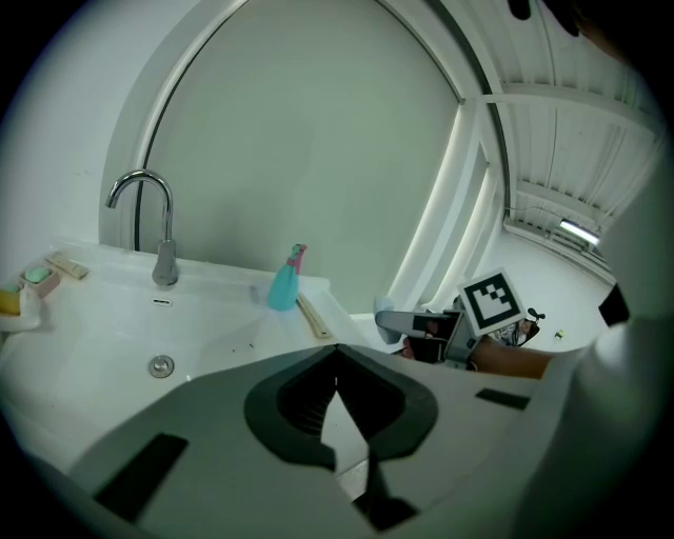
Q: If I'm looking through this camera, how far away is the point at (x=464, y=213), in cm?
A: Approximately 138.8 centimetres.
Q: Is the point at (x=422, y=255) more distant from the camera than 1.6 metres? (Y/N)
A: N
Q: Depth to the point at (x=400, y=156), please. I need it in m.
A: Close to 0.766 metres.
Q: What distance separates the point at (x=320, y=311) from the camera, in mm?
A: 484 millimetres from the camera.
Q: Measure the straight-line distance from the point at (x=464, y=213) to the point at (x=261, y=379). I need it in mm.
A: About 2037 millimetres apart.
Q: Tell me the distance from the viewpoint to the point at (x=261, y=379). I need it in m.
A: 0.062 metres, roughly.
